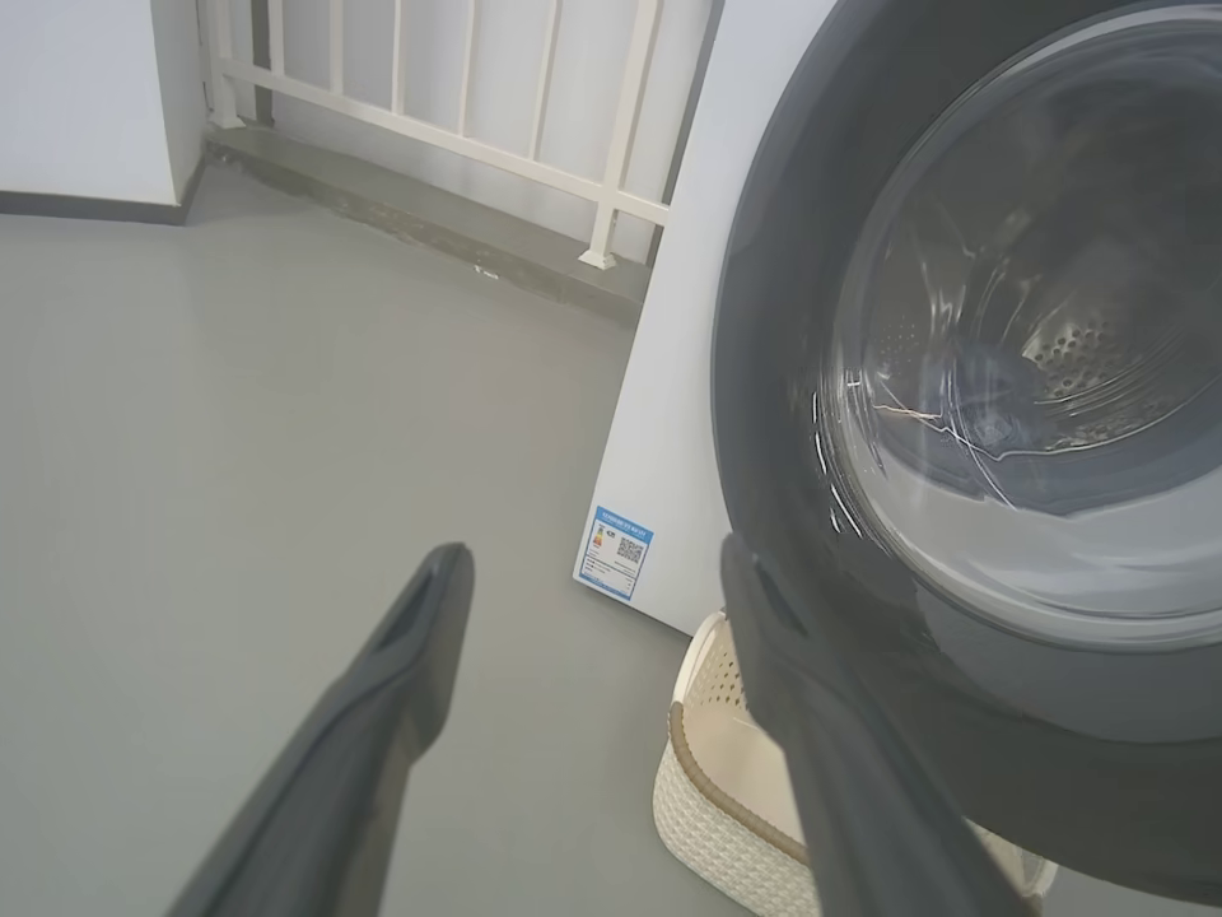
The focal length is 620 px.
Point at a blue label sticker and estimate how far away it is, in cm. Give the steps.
Location: (615, 550)
Edges: (585, 544), (642, 564)
Size in the image = √((642 − 585)² + (564 − 544)²) = 60 px
True size ≈ 6.6 cm
Depth = focal length × true size / size in the image = 620 × 6.6 / 60 = 68.2 cm
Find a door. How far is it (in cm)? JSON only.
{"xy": [792, 319], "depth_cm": 46.4}
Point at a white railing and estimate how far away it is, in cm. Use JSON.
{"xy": [463, 113], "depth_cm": 121.5}
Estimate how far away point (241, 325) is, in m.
0.996
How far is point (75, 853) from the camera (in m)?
0.392
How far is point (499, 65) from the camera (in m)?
1.143
